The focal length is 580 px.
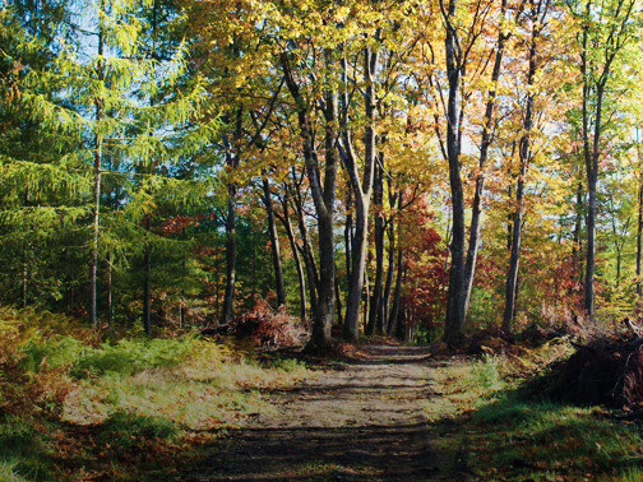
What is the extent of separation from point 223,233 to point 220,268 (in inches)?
418

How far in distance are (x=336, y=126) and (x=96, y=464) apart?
10.2 meters

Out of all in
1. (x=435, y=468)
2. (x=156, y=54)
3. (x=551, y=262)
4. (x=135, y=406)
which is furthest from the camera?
(x=551, y=262)

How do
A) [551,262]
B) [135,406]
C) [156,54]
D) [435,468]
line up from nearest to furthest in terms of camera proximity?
[435,468], [135,406], [156,54], [551,262]

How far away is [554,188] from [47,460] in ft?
57.8

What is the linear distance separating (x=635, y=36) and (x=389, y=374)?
1446 centimetres

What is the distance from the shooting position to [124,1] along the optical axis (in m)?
12.9

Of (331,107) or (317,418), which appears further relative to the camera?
(331,107)

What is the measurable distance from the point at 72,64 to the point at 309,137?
19.0 feet

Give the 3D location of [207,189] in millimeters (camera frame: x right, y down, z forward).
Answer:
(-2934, -1337, 14764)

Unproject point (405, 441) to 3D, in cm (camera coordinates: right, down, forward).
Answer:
(98, 235, 705)

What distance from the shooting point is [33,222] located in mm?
13085

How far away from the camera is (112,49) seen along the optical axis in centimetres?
1337

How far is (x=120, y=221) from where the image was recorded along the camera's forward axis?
13667 millimetres

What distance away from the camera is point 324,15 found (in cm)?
1270

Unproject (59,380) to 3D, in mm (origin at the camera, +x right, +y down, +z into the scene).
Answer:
(-3230, 1708, 7185)

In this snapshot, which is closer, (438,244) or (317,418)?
(317,418)

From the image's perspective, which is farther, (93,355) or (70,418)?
(93,355)

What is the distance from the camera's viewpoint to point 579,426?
6753 mm

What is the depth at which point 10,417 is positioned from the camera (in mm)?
5979

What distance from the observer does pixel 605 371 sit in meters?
8.37

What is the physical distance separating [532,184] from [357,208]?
10.2 m

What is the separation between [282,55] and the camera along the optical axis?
1354cm
